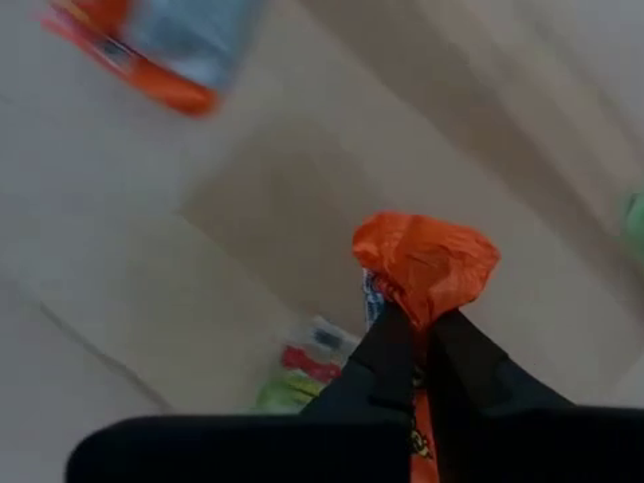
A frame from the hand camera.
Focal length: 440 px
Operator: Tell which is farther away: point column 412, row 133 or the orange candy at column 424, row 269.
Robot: point column 412, row 133
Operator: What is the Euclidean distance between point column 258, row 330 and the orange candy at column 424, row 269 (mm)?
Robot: 60
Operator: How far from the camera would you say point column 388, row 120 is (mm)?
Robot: 130
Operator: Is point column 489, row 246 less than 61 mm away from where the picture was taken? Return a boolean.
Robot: false
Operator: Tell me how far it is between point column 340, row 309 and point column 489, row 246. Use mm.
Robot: 53
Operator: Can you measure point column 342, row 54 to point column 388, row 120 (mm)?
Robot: 23
